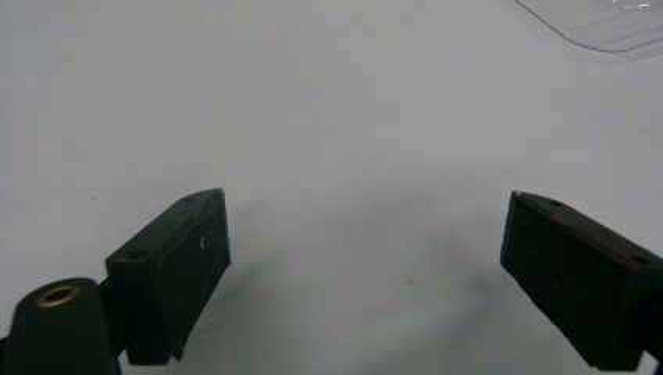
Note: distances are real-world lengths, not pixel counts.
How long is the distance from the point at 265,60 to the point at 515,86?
0.152 meters

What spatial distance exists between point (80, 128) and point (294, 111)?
10.3 cm

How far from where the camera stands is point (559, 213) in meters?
0.084

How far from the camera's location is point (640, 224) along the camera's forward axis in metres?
0.166

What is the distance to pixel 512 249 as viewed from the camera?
0.343 ft

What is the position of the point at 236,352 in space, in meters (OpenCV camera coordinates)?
(-0.033, 0.058, 0.119)

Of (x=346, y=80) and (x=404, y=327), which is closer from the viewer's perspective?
(x=404, y=327)

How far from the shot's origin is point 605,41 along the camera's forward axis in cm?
23.4

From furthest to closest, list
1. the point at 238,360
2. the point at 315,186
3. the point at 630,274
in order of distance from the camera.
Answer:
the point at 315,186, the point at 238,360, the point at 630,274

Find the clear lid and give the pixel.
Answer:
(602,24)

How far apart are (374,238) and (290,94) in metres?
0.094

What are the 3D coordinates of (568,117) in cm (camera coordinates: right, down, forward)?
(13.8, -4.1, 19.6)

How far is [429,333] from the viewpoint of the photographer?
0.440ft

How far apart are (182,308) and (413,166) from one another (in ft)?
0.423

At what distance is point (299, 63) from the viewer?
0.665 feet

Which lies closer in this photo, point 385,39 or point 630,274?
point 630,274

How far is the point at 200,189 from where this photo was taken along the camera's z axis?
0.505 feet

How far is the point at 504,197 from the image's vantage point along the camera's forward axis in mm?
168
